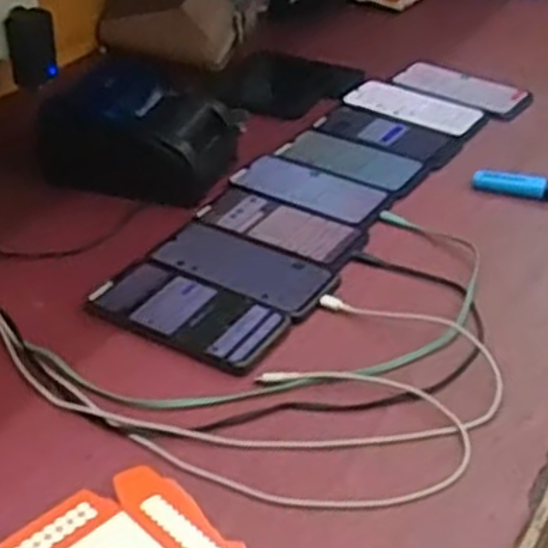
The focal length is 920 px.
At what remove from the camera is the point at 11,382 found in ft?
2.437

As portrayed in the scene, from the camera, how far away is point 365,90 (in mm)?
1187

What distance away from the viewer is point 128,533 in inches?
23.40

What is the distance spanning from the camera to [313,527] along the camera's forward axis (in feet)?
2.025

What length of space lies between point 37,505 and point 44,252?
0.328 metres

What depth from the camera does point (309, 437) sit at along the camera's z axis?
2.237ft

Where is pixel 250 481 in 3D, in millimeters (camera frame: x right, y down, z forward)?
(-17, 146, 652)

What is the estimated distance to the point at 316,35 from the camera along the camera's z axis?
4.704ft

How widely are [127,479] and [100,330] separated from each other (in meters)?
0.176

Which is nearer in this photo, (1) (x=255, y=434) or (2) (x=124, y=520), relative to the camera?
(2) (x=124, y=520)

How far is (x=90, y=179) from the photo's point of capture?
3.229ft

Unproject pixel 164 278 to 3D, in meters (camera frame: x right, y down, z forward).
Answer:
(-0.101, 0.004, 0.845)

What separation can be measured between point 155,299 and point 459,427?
0.947 feet

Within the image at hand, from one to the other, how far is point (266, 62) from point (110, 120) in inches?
16.45

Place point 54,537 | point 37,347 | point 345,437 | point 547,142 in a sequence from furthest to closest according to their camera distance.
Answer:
point 547,142
point 37,347
point 345,437
point 54,537

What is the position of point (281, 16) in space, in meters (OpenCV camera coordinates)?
(0.011, -0.401, 1.426)

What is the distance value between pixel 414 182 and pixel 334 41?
20.18 inches

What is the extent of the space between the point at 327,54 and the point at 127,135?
56.4cm

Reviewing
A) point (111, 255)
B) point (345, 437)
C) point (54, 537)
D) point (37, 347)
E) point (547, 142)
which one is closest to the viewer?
point (54, 537)

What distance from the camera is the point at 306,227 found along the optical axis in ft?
3.027

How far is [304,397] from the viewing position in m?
0.713

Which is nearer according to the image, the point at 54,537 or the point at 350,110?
the point at 54,537

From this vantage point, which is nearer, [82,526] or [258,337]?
[82,526]
